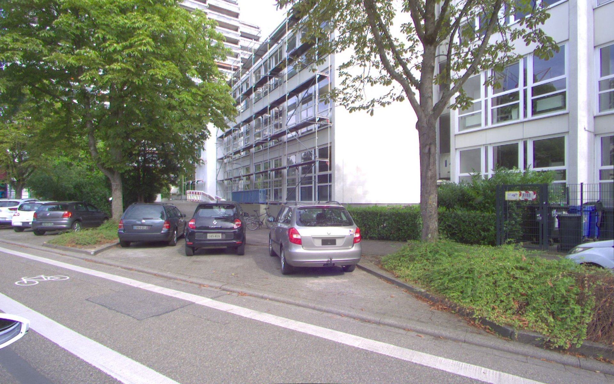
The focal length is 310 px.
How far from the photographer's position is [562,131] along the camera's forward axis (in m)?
13.2

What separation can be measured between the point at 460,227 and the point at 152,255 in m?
9.51

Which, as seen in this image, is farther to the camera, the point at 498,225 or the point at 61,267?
the point at 498,225

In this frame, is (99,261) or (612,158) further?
(612,158)

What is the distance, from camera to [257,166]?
2485cm

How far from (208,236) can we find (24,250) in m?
6.29

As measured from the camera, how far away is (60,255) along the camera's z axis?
8.88 meters

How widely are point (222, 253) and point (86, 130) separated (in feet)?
40.8

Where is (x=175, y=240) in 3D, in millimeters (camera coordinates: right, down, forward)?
(-4547, 1412, 10797)

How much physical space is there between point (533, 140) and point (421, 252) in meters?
11.7

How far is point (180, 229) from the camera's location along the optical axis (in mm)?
11883

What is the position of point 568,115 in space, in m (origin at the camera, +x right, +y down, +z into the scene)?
(10.84, -3.29, 13.06)

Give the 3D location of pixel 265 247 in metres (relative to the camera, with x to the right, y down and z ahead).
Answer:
(-1.45, 1.65, 10.88)

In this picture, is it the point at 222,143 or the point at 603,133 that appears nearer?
the point at 603,133

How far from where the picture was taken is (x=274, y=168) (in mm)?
21539

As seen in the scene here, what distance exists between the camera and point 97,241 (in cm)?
1064

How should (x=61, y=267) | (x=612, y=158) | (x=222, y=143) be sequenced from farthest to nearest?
(x=222, y=143)
(x=612, y=158)
(x=61, y=267)

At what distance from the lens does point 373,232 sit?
38.6ft

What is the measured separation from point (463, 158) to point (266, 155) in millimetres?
12617

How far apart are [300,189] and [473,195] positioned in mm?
9798

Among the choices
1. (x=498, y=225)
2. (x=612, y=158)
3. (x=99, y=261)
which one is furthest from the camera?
(x=612, y=158)

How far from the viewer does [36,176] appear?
1075 inches

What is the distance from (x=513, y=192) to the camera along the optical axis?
10.5m
